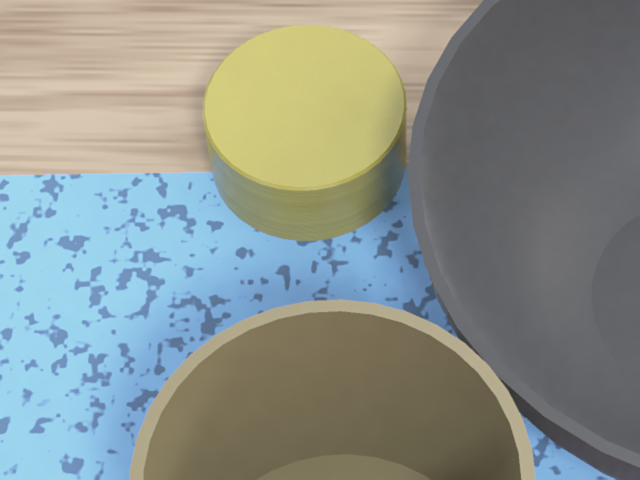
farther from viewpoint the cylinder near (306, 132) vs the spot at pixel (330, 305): the cylinder near (306, 132)
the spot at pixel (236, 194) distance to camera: 48.1 cm
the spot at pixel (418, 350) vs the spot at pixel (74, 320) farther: the spot at pixel (74, 320)
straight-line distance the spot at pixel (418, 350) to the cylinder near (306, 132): 10.6 cm
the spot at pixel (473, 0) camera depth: 53.4 cm
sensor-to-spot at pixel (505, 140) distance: 46.8 cm
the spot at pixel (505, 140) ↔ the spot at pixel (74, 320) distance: 13.1 cm
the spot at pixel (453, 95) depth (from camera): 44.4 cm
